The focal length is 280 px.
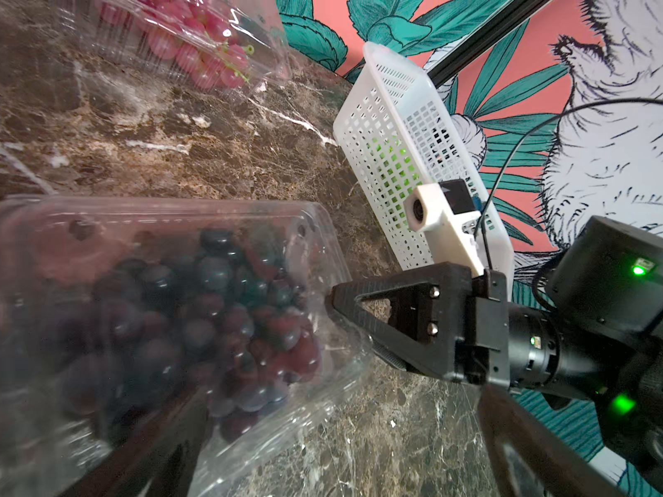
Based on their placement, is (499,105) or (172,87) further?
(499,105)

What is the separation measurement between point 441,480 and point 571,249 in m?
0.280

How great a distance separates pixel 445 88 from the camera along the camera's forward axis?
60.7 centimetres

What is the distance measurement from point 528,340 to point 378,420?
6.57 inches

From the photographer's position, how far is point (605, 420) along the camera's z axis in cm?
16.5

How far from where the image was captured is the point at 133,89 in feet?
0.710

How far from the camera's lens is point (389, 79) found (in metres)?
0.402

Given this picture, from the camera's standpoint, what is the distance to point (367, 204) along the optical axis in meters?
0.400

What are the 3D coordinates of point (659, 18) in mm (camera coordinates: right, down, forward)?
(491, -321, 392)

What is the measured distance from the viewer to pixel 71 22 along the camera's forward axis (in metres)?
0.199

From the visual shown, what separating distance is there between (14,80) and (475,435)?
1.855ft

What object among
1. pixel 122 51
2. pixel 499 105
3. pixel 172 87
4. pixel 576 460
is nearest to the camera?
pixel 576 460

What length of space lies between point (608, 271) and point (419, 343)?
110 millimetres

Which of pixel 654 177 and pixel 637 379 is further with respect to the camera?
pixel 654 177

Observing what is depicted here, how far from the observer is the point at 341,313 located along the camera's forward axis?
166 millimetres

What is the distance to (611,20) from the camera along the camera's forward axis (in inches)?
16.74

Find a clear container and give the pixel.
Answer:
[78, 240]

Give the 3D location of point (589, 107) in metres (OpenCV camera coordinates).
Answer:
(0.424, -0.218, 0.439)
